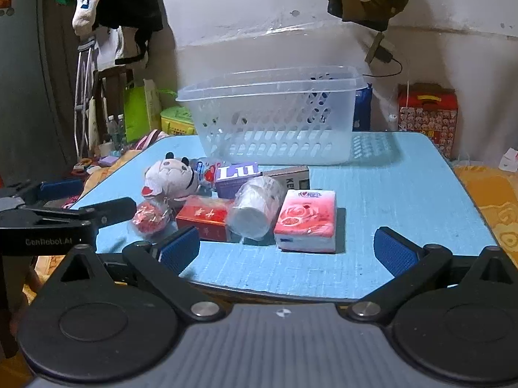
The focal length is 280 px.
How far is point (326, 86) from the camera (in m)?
0.34
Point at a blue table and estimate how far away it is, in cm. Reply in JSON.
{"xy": [394, 190], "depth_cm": 33.0}
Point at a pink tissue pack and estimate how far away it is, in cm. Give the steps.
Pixel: (307, 221)
Opposite edges: (277, 221), (337, 221)
Span in pixels = 337 - 277 = 60 px
Actual span ≈ 5.5 cm
Depth = focal length · actual span / span in pixels = 280 · 5.5 / 60 = 25.7 cm
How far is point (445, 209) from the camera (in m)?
0.28
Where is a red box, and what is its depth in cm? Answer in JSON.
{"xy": [204, 217], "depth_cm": 26.6}
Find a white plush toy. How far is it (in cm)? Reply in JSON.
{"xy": [169, 177], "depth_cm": 30.2}
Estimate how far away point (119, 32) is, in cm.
111.0
